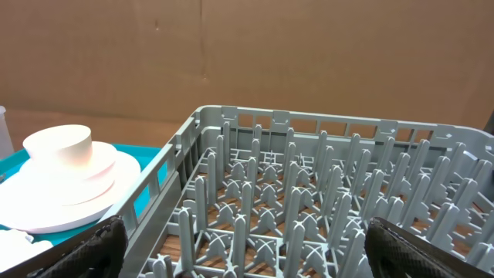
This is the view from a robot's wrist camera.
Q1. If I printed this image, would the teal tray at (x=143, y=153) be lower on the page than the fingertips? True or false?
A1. false

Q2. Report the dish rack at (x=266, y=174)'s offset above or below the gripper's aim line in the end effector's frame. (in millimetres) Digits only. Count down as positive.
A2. 162

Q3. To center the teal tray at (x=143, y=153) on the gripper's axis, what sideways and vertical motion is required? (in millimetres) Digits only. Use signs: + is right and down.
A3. -197, 155

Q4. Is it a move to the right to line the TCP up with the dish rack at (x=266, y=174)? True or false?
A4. true

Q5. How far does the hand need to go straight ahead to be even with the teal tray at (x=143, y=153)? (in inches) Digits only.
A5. 13.8

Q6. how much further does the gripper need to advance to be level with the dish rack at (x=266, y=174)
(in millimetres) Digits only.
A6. 289

